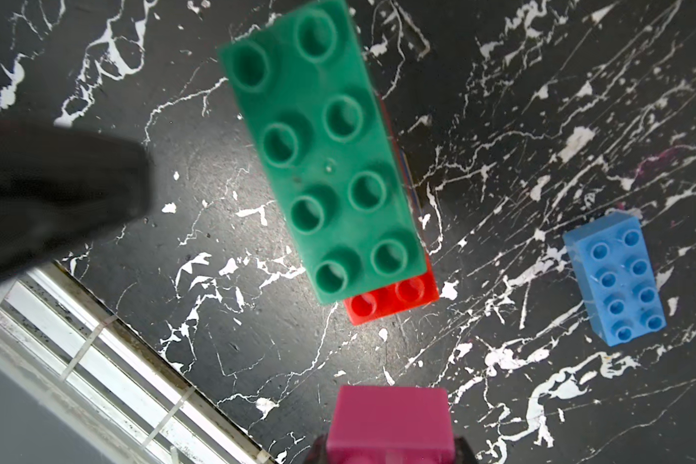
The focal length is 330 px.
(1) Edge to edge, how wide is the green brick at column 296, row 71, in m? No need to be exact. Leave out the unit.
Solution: 0.03
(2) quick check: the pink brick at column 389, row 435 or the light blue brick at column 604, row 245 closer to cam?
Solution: pink brick
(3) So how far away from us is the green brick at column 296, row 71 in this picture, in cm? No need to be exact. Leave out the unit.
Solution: 7
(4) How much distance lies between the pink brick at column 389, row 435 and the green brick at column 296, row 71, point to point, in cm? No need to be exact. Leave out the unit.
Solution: 8
